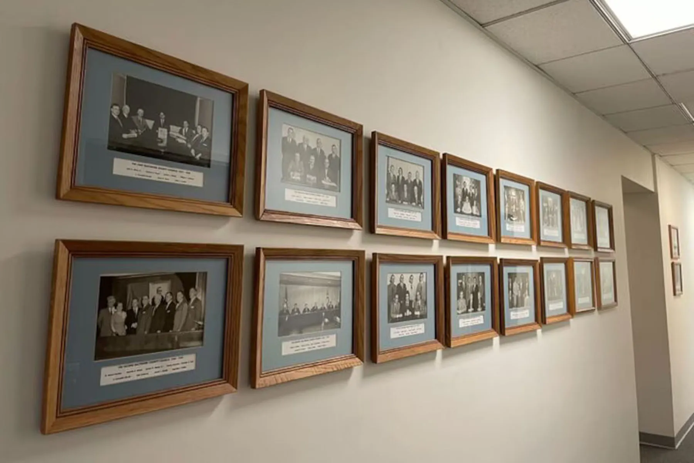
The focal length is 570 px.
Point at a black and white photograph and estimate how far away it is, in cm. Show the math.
Pixel: (150, 312)
Edge pixels: (97, 326), (204, 298)
Apparent size = √((204 - 97)² + (326 - 298)²) = 111 px
True size ≈ 26.0 cm
Depth = focal length · true size / apparent size = 570 · 26.0 / 111 = 133.5 cm
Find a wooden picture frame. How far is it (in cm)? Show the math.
Pixel: (149, 399)
Edge pixels: (44, 389), (242, 264)
Apparent size = √((242 - 44)² + (389 - 264)²) = 234 px
True size ≈ 52.1 cm
Depth = focal length · true size / apparent size = 570 · 52.1 / 234 = 126.9 cm
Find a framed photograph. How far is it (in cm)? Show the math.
Pixel: (139, 328)
Edge pixels: (44, 384), (242, 269)
Apparent size = √((242 - 44)² + (384 - 269)²) = 229 px
True size ≈ 52.9 cm
Depth = focal length · true size / apparent size = 570 · 52.9 / 229 = 131.7 cm
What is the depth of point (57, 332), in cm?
117.6
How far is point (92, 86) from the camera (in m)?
1.26
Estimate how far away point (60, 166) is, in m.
1.20
